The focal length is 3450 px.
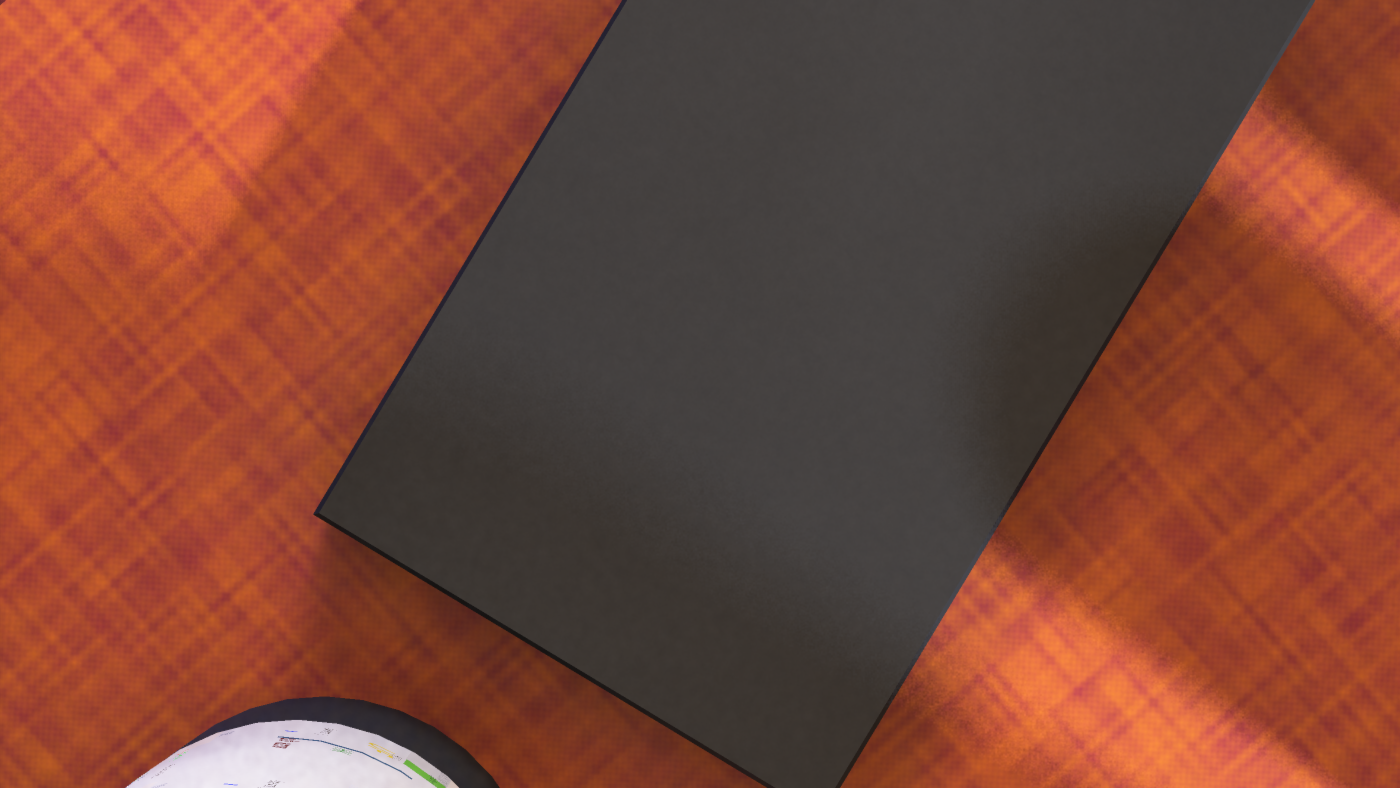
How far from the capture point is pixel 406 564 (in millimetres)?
571

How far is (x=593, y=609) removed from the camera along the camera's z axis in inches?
22.48

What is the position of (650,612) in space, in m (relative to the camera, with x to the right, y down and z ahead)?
(-0.008, 0.036, 0.571)

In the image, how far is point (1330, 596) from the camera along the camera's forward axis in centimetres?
59.7

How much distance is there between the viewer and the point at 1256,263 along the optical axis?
59.6cm

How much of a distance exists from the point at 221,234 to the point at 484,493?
7.0 cm

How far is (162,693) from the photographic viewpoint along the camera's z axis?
0.60m

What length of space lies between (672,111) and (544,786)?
12.0cm

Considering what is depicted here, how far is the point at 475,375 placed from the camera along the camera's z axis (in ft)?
1.87

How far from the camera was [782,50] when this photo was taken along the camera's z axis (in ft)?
1.87

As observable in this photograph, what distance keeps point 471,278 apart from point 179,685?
0.09 meters

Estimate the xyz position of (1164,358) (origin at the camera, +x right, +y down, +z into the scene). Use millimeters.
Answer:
(80, -6, 597)

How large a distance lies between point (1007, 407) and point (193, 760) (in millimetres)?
148

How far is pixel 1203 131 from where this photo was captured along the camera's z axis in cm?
57.0

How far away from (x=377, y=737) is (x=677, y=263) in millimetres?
92

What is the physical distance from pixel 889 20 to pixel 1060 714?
0.12 meters

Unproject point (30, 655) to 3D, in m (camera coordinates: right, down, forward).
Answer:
(-0.116, 0.045, 0.598)

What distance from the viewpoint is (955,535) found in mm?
571
